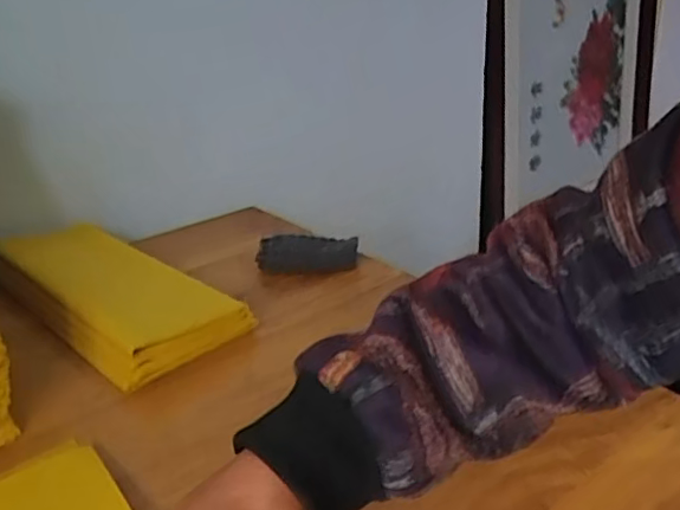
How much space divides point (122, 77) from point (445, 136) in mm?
817

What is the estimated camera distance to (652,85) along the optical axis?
70.32 inches

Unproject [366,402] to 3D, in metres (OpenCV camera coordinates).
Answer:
(0.011, 0.064, 0.293)

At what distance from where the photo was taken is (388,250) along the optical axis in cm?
135.9

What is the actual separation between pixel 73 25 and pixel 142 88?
14.5cm

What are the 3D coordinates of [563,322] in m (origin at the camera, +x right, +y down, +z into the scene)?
(0.108, 0.033, 0.330)

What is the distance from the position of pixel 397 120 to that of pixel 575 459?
2.637ft

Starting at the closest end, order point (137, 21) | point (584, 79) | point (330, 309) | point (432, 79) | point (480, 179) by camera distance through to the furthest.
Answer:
point (137, 21), point (330, 309), point (432, 79), point (480, 179), point (584, 79)

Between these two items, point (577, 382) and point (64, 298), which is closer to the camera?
point (577, 382)

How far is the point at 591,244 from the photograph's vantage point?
1.038ft

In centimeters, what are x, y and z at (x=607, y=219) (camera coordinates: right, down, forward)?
(11.9, -1.6, 30.5)

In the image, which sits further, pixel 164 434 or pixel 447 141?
pixel 447 141

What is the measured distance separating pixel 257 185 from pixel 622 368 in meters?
0.794

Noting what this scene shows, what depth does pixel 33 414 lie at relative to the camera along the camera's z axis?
520mm

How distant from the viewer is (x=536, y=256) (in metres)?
0.340

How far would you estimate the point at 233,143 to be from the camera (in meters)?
0.896

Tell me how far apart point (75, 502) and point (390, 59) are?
2.711 ft

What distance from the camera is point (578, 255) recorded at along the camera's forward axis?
32.3 centimetres

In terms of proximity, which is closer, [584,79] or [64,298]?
[64,298]

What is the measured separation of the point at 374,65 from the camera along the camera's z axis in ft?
3.307

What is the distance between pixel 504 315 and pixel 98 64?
39.5cm

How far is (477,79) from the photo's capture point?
4.286 feet

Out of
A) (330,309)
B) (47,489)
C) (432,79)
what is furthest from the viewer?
(432,79)
